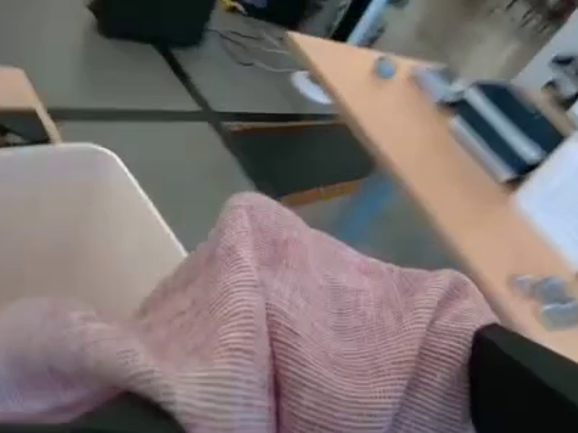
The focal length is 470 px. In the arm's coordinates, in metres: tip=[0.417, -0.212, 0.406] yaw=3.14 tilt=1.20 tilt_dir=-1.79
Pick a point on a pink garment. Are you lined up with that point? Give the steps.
Pink garment: at (324, 386)
Spot straight below the gripper: (368, 337)
Error right in the image ≈ -0.015 m
Error up in the image ≈ -0.020 m
Image right, in the arm's axes = (cos(yaw), sin(yaw)) = (cos(3.14), sin(3.14)) = (-1.000, 0.002)
Image up, in the arm's axes = (-sin(yaw), cos(yaw)) = (-0.002, -1.000)
Move = error right × image right + error up × image up = -0.015 × (-1.000, 0.002) + (-0.020) × (-0.002, -1.000) = (0.015, 0.020) m
Target = tip + move = (0.417, -0.212) + (0.015, 0.020) = (0.432, -0.192) m
Length of the move = √(0.015² + 0.020²) = 0.025 m
Lined up (within 0.02 m)? 0.025 ≥ 0.02, so no
